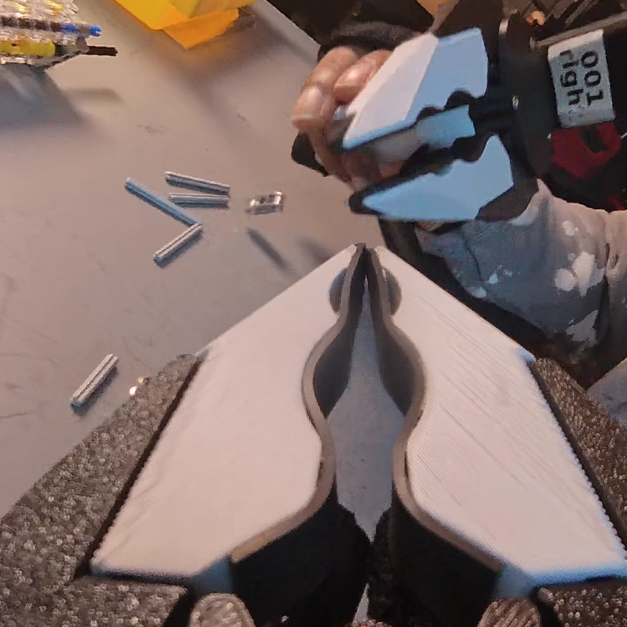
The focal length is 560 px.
Q: Nearer to camera: the spot at pixel (422, 614), or the spot at pixel (143, 48)?
A: The spot at pixel (422, 614)
Q: What is the true 3D distance from the spot at pixel (83, 126) to the spot at pixel (422, 614) in mm?
A: 268mm
Q: The spot at pixel (233, 268) nearer to the lens than the spot at pixel (468, 353)? Write 1 for yes and 0 for no.
A: 0
Q: How far into the scene is the spot at pixel (193, 499), counting from the camera in mm?
A: 75mm
